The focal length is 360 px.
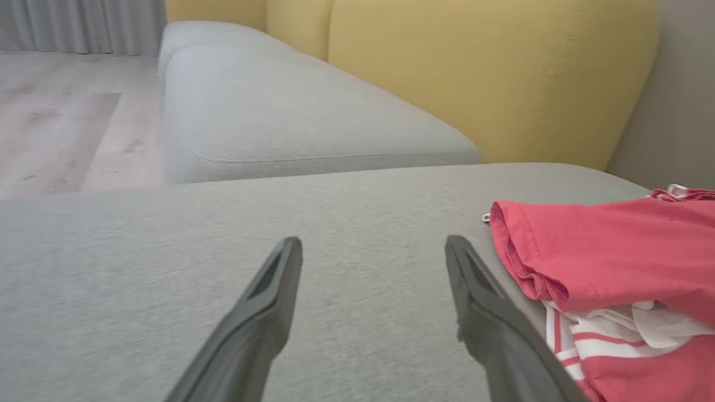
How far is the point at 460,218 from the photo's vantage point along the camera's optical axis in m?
0.320

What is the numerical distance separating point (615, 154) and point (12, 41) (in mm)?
3793

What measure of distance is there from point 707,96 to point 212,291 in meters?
0.924

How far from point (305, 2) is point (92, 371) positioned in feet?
6.173

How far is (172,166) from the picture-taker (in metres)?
0.570

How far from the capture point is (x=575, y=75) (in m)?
0.646

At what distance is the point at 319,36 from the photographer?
161.4 centimetres

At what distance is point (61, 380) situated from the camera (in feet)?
0.505

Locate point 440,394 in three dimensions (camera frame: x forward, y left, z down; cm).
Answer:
(16.6, -3.9, 9.2)

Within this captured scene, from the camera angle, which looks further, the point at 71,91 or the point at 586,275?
the point at 71,91

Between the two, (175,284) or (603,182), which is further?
(603,182)

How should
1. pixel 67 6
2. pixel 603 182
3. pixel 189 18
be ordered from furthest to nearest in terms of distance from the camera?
1. pixel 67 6
2. pixel 189 18
3. pixel 603 182

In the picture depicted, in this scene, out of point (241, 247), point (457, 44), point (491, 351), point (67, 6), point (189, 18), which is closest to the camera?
point (491, 351)

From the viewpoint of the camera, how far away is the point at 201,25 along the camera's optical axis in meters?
1.939

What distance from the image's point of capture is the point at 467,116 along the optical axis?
823mm

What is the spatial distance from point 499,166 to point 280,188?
0.324 meters

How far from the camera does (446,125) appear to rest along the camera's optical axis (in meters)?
0.763

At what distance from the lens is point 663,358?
0.182 meters

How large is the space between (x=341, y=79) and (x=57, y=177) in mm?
900

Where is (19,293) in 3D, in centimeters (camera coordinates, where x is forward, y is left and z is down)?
(19.6, 18.5, 5.0)

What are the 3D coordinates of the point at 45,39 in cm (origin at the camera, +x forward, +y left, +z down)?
(273.8, 232.6, -121.2)

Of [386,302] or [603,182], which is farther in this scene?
[603,182]

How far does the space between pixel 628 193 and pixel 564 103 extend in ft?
0.895
